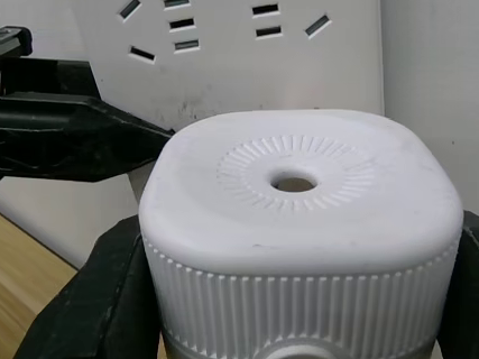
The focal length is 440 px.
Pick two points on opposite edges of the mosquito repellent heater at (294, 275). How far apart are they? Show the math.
Actual size ≈ 4.9 cm
Edges: (152, 275), (451, 275)
Size in pixels = 451 - 152 = 299 px
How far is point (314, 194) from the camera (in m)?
0.077
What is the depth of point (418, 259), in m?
0.065
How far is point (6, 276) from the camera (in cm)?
43.3
